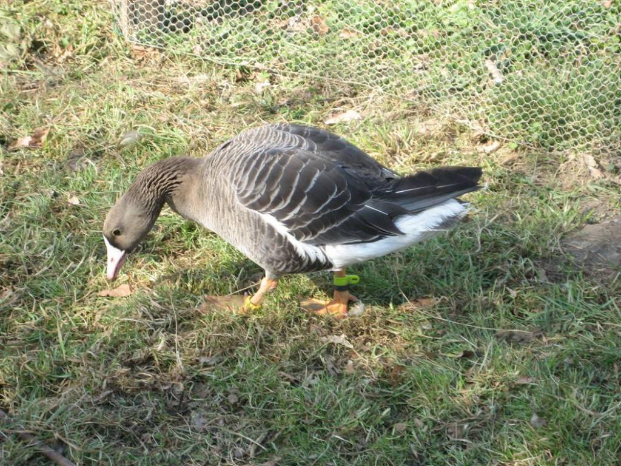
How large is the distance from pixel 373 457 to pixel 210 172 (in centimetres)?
215

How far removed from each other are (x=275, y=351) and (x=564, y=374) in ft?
6.12

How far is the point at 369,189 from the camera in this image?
14.6 feet

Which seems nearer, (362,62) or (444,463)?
(444,463)

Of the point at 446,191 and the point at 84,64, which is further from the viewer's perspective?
the point at 84,64

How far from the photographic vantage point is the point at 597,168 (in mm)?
5859

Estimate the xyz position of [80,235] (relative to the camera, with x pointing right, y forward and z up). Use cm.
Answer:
(-185, 541, -2)

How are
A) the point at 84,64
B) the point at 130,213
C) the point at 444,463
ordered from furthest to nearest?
the point at 84,64 → the point at 130,213 → the point at 444,463

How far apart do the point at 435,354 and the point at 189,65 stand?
171 inches

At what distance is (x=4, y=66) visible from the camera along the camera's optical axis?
280 inches

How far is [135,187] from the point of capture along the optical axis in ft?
15.4

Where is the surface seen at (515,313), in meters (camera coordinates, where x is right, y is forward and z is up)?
(1.46, 4.78, -0.57)

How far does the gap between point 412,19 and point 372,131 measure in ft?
4.33

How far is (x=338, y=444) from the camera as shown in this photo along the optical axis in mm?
3980

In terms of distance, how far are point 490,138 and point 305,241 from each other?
269cm

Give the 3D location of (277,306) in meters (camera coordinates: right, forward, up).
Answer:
(-0.24, 4.87, -0.53)

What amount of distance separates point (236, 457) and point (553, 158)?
3901 millimetres

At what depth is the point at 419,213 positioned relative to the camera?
4340 mm

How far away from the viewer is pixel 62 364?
14.6ft

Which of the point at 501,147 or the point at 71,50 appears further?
the point at 71,50

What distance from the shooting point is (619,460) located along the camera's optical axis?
365 cm

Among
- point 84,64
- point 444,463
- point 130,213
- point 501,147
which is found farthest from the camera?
point 84,64

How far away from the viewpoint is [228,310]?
480 cm
